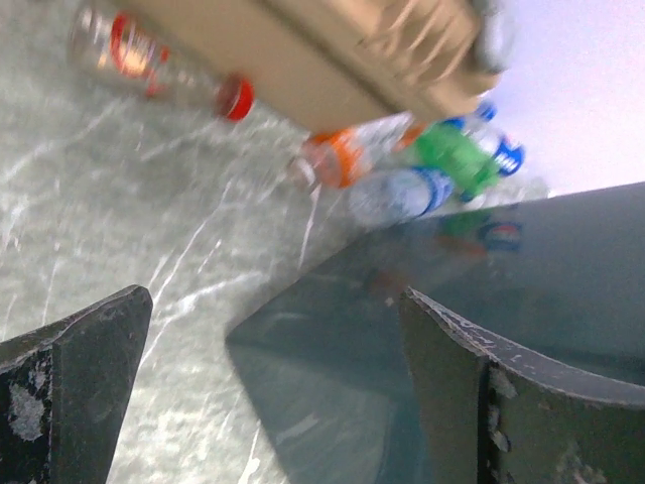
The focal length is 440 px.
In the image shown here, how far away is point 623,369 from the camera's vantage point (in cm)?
16.4

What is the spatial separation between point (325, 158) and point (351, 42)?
173 millimetres

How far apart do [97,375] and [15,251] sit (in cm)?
24.7

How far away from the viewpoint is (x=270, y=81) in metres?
0.389

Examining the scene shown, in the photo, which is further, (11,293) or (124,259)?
(124,259)

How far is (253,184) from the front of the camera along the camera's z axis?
0.434 metres

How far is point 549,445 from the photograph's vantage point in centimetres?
6.6

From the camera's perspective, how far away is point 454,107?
0.341 meters

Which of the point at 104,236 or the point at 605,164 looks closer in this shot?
the point at 104,236

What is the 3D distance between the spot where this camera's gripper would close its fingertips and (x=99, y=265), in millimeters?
243

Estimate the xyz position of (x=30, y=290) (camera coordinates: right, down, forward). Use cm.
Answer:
(-21.1, 3.5, 29.7)

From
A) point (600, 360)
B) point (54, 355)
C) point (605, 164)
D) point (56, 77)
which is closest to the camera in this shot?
point (54, 355)

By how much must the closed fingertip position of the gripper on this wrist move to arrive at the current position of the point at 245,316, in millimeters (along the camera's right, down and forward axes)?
(-59, 54, 274)

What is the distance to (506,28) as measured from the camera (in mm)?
295

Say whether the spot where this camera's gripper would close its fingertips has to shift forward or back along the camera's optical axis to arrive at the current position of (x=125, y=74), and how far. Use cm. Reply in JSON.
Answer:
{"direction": "forward", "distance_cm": 15.7}

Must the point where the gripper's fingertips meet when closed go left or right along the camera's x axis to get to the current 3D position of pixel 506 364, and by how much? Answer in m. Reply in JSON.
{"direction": "right", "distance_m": 0.052}

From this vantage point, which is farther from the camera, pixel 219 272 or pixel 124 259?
pixel 219 272

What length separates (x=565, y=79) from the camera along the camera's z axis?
650mm

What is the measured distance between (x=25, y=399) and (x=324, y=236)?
424mm

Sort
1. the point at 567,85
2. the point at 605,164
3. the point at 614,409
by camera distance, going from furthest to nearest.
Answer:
the point at 605,164 > the point at 567,85 > the point at 614,409

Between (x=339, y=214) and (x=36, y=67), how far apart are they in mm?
326

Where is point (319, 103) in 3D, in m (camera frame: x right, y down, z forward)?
(-0.003, -0.130, 0.409)

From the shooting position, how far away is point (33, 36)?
305mm

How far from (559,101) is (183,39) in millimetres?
592

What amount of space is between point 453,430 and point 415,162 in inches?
21.62

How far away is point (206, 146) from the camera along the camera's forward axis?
399 millimetres

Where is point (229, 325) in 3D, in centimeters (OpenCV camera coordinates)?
(-8.9, 7.9, 40.8)
